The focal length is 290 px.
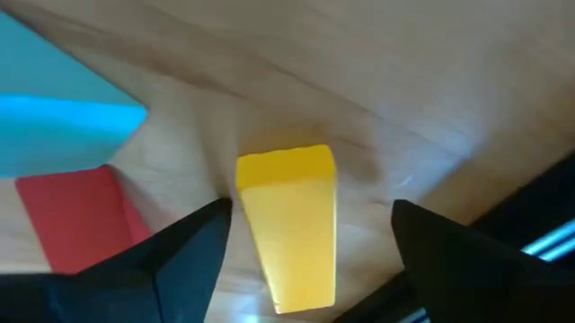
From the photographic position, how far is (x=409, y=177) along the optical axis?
97 millimetres

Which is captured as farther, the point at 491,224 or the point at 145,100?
the point at 491,224

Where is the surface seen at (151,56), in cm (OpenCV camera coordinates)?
(-3.0, -2.3, 6.4)

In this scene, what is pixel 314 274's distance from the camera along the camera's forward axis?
4.11 inches

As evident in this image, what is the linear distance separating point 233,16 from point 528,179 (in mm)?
116

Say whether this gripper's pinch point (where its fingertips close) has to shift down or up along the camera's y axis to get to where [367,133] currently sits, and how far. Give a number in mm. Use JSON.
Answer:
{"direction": "up", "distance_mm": 26}

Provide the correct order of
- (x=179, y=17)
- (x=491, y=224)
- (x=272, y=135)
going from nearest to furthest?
1. (x=179, y=17)
2. (x=272, y=135)
3. (x=491, y=224)

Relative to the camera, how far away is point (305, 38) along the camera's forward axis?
0.07 meters

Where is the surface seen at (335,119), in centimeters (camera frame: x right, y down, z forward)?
(1.3, -1.1, 8.0)

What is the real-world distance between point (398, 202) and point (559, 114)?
0.174 ft

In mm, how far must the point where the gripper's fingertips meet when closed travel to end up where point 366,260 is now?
42

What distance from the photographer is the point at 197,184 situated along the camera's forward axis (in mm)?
91

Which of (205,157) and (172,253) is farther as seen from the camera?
(205,157)

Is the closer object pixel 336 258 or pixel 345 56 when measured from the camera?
pixel 345 56

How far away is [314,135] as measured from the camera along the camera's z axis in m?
0.08

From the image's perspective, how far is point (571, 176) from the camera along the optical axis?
0.330 ft

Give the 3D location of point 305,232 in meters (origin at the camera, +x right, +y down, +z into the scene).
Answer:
(0.006, 0.023, 0.090)

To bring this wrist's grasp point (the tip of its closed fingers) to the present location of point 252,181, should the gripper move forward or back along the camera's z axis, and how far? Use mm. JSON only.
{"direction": "back", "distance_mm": 30}

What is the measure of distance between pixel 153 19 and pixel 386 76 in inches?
2.16

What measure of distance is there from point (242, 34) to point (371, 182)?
62mm

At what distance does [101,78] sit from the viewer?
0.07 metres

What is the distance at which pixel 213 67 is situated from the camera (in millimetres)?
67

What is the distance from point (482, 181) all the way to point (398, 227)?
0.04 m

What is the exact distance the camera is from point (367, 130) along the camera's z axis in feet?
0.27

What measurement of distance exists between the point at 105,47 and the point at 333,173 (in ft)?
0.20

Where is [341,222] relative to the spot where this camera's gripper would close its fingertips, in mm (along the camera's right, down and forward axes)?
(11, 6, 4)

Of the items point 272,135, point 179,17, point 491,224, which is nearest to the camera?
point 179,17
